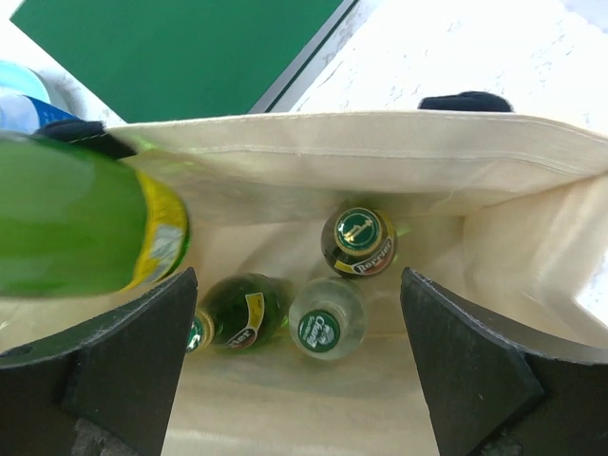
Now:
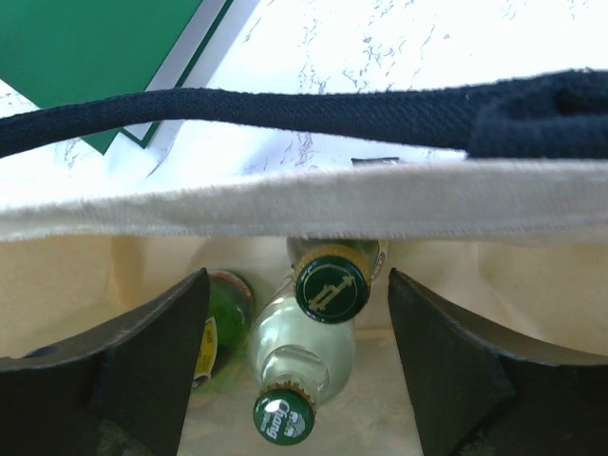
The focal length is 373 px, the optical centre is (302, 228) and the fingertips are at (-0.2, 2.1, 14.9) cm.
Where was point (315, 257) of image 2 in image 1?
[348, 211]
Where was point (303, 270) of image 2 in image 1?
[341, 217]
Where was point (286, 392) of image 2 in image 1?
[322, 312]
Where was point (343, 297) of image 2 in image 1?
[365, 233]
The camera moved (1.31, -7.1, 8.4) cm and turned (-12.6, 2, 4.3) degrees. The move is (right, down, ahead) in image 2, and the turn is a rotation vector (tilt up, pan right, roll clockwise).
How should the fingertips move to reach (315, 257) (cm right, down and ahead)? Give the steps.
In image 1: (348, 211)
Lens distortion: small
Without the rotation = (348, 211) rotated by (12.6, -2, -4.3) degrees = (332, 124)
Disparity in y = 124 - 257 = -133 px
Pixels from centre = 124 - 228 = -104 px
Depth = (focal length * move down - pixels from centre * move ahead) / disparity = (373 * (-7.1) - (-104) * 8.4) / (-133) = (-2648.3 - (-873.6)) / (-133) = -1774.7 / (-133) = 13.3 cm
Right of the camera = (x - centre x) * depth / focal length = (315 - 302) * 13.3 / 373 = 0.5 cm
Down from the camera = (y - centre y) * depth / focal length = (257 - 228) * 13.3 / 373 = 1.0 cm
From the fingertips = (right, down, depth) - fingertips = (0.5, 1.0, 13.3) - (-0.2, 2.1, 14.9) = (0.7, -1.1, -1.6) cm
Between the fingers? no
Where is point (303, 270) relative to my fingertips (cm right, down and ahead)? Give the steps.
In image 1: (341, 217)
Lens distortion: small
Without the rotation = (341, 217) rotated by (12.6, -2, -4.3) degrees = (325, 131)
Disparity in y = 131 - 270 = -139 px
Pixels from centre = 131 - 228 = -97 px
Depth = (focal length * move down - pixels from centre * move ahead) / disparity = (373 * (-7.1) - (-97) * 8.4) / (-139) = (-2648.3 - (-814.8)) / (-139) = -1833.5 / (-139) = 13.2 cm
Right of the camera = (x - centre x) * depth / focal length = (303 - 302) * 13.2 / 373 = 0.0 cm
Down from the camera = (y - centre y) * depth / focal length = (270 - 228) * 13.2 / 373 = 1.5 cm
From the fingertips = (right, down, depth) - fingertips = (0.0, 1.5, 13.2) - (-0.2, 2.1, 14.9) = (0.2, -0.6, -1.7) cm
Between the fingers? maybe
